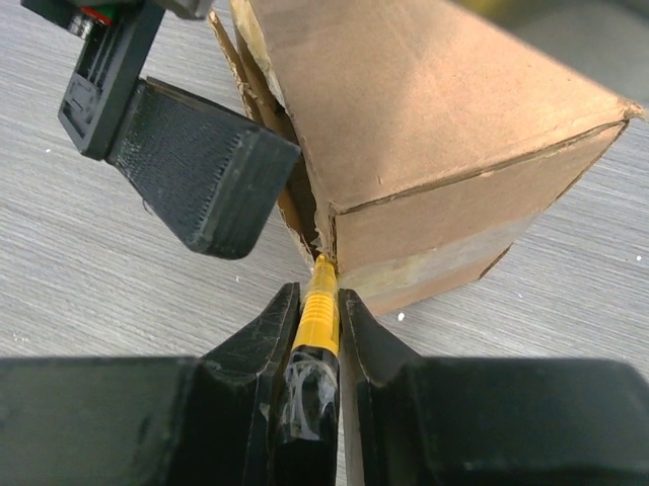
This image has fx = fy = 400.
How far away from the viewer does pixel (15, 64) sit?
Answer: approx. 35.7 cm
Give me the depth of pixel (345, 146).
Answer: approx. 12.3 cm
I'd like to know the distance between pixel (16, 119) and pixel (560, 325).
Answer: approx. 45.2 cm
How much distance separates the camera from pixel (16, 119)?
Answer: approx. 33.3 cm
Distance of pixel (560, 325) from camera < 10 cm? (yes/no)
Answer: no
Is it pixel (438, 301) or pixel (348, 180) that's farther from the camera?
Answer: pixel (438, 301)
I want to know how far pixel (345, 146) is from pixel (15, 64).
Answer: approx. 39.4 cm
